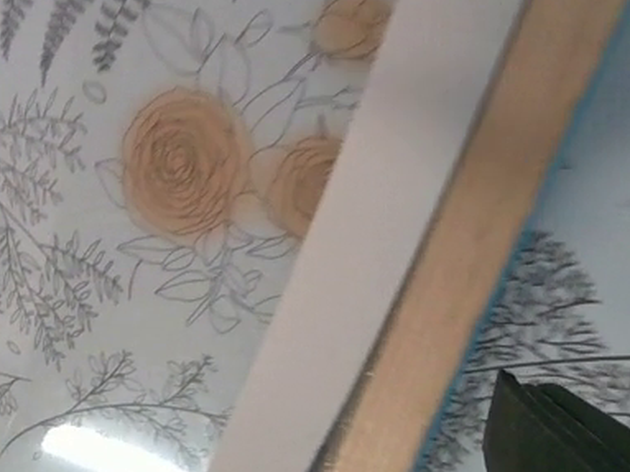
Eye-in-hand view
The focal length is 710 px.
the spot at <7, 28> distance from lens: 20.5 centimeters
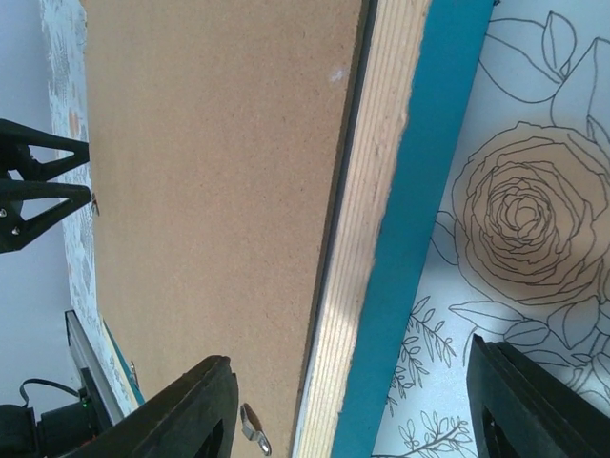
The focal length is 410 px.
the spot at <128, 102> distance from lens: 27.8 centimeters
